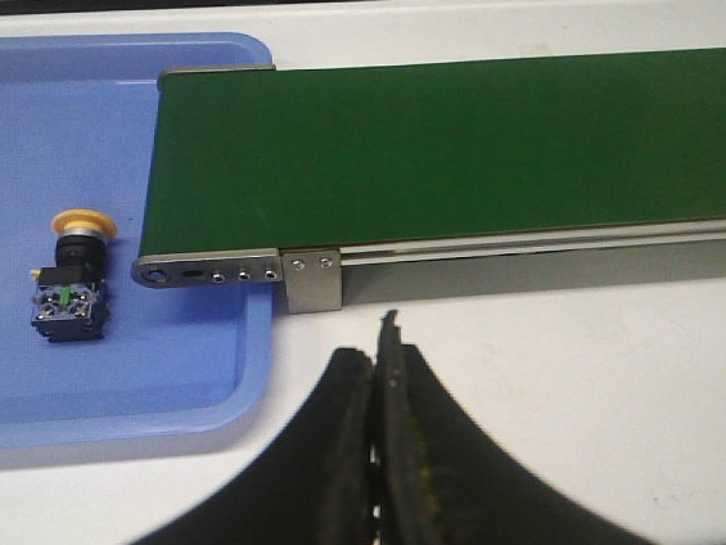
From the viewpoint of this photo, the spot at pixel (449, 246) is 361 millimeters away.
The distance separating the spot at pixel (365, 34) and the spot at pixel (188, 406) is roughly 362 millimeters.
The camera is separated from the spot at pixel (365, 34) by 559 millimeters.
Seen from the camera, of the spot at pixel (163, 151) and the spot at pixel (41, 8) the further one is the spot at pixel (41, 8).
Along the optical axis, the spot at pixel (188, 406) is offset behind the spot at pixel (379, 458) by 282 millimeters.
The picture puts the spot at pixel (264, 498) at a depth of 71 millimeters.
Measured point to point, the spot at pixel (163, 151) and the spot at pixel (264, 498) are 356 millimeters apart.
